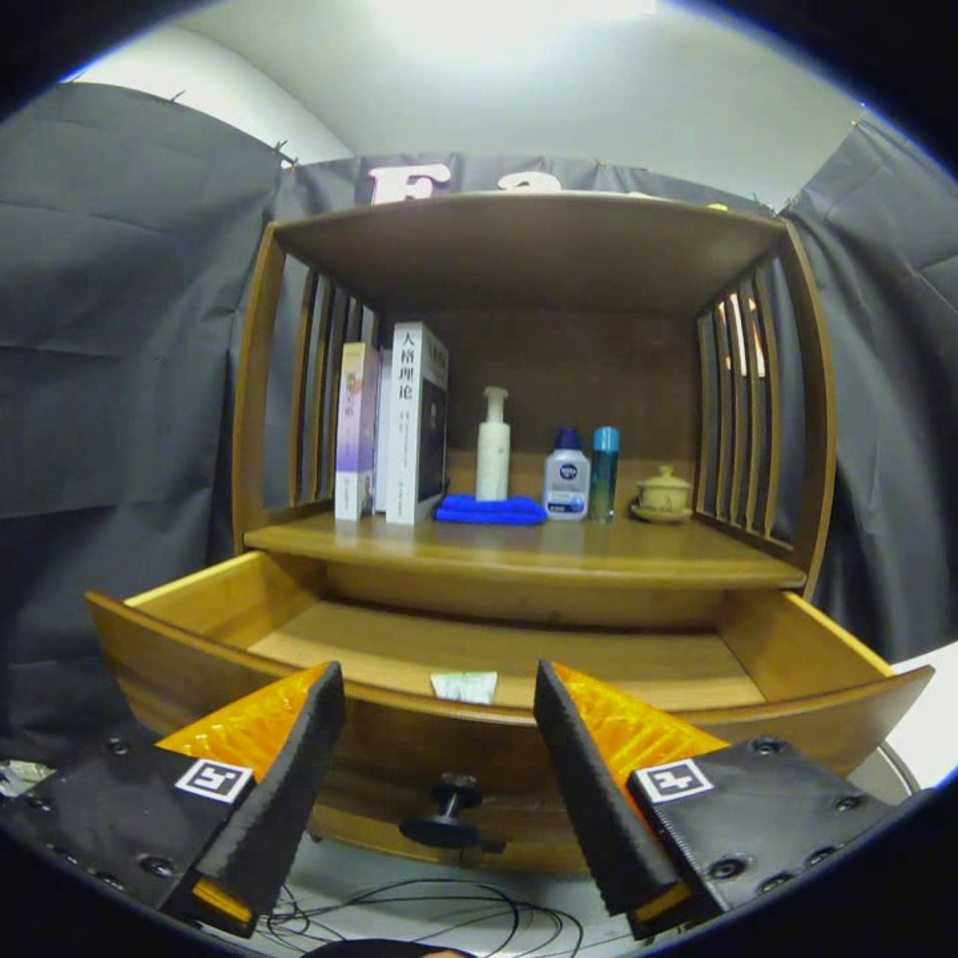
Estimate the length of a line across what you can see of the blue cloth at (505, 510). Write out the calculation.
Actual size ~ 13.1 cm
Endpoints: (437, 509), (544, 511)
Size in the image = sqrt((544 - 437)**2 + (511 - 509)**2) = 107 px
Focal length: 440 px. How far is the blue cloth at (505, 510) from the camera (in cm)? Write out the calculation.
Distance = focal length * actual size / size in the image = 440 * 13.1 / 107 = 53.9 cm
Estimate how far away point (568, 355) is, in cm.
65.2
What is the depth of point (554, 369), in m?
0.66
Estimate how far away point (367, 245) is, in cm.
43.7
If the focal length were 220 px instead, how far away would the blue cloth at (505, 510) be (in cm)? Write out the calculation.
Distance = focal length * actual size / size in the image = 220 * 13.1 / 107 = 26.9 cm
